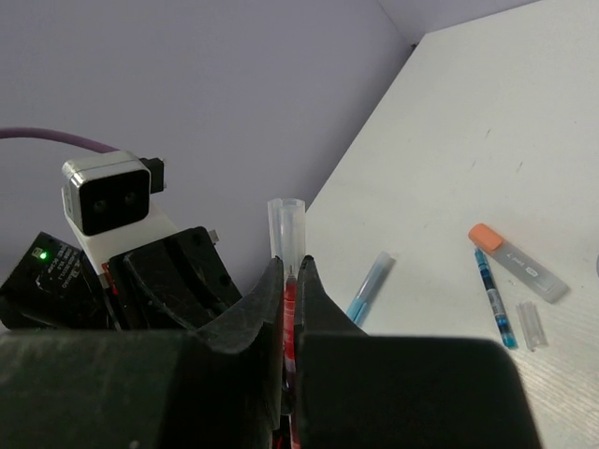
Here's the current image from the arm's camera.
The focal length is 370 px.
In camera coordinates, the light blue pen located at 370,286 has a depth of 0.49m.
In camera coordinates, the orange-tipped marker located at 519,263 has a depth of 0.36m.
In camera coordinates, the point at 131,261 has a depth of 0.20m.
In camera coordinates, the point at 332,81 has a depth of 0.77m.
In camera coordinates, the point at 561,377 has a depth of 0.30m.
In camera coordinates, the point at 142,282 has a depth of 0.20m.
The distance from the orange-tipped marker located at 519,263 to the point at 527,325 is 0.06m.
